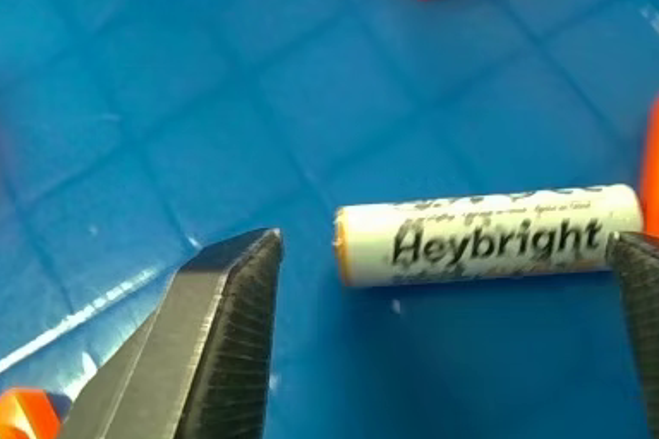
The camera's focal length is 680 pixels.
Prompt: What is the longest measurement of the battery?
(A) 1 centimeter
(B) 5 centimeters
(C) 3 centimeters
Response: (B)

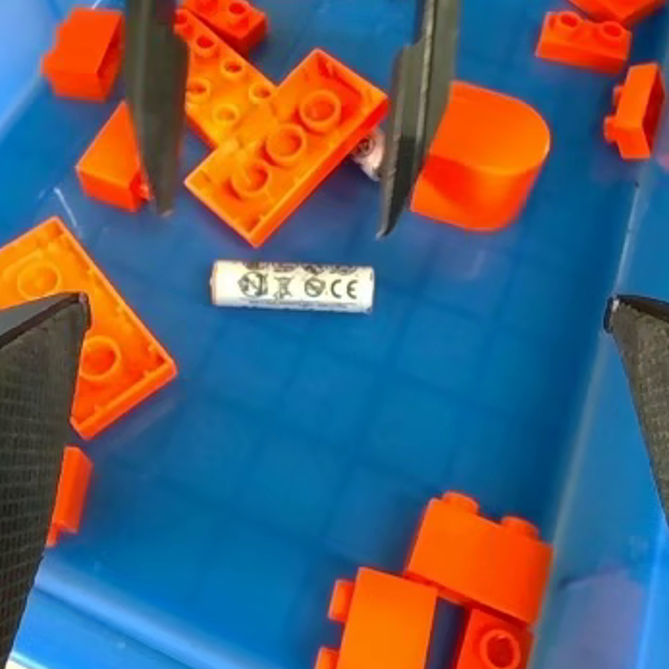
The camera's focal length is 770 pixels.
Prompt: What is the longest measurement of the orange plate at 286,147?
(A) 3 centimeters
(B) 6 centimeters
(C) 2 centimeters
(D) 4 centimeters
Response: (B)

